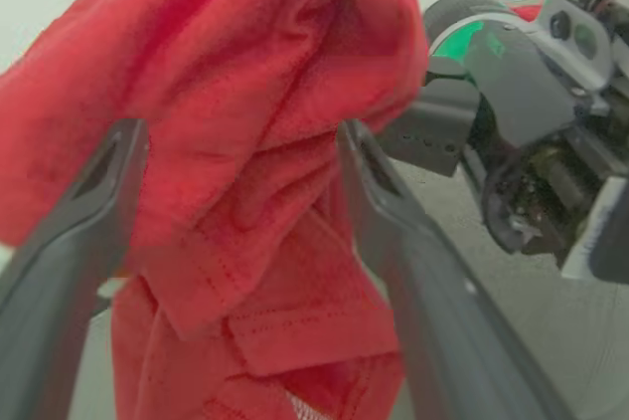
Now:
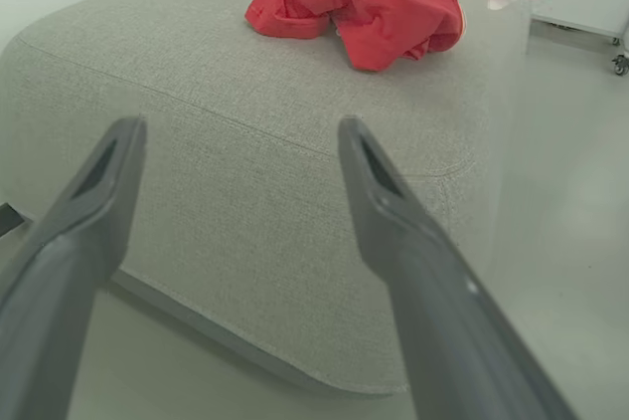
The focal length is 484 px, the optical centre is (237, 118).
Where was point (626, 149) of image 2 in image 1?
out of view
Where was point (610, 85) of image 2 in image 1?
out of view
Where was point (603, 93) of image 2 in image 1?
out of view
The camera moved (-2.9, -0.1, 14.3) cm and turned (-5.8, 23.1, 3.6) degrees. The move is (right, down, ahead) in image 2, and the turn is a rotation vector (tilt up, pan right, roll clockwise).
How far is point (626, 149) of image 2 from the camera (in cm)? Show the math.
Same point in image 1: out of view, so can't triangulate
Depth ≈ 104.6 cm
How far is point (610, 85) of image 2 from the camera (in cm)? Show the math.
Same point in image 1: out of view, so can't triangulate
Depth ≈ 133.3 cm
